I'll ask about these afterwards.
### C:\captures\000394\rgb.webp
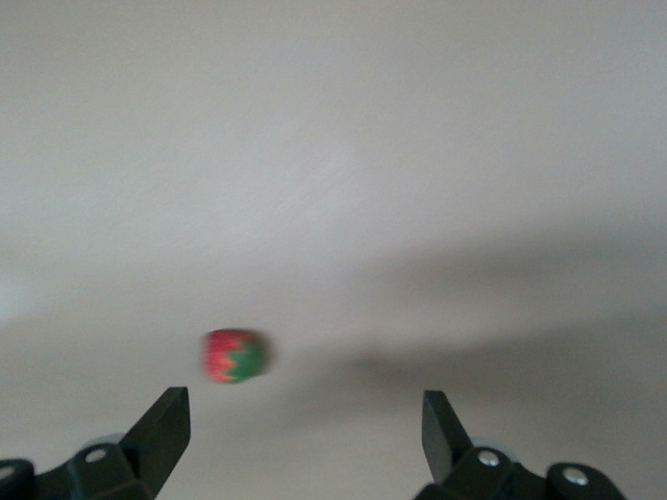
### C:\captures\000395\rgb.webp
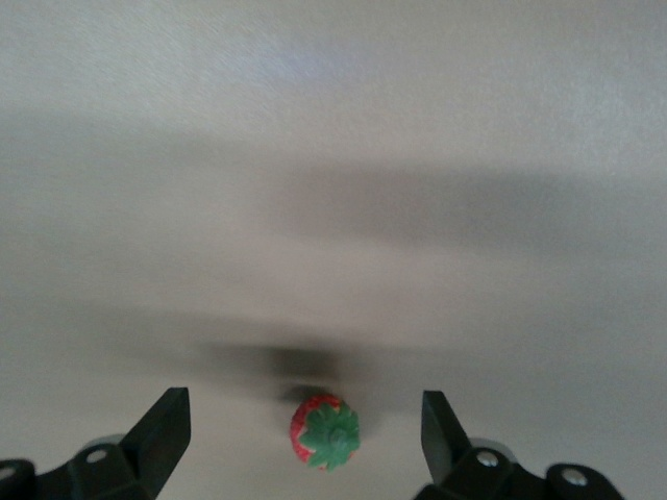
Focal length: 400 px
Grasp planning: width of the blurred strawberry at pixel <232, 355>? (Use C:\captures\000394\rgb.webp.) I'd say 4.3 cm.
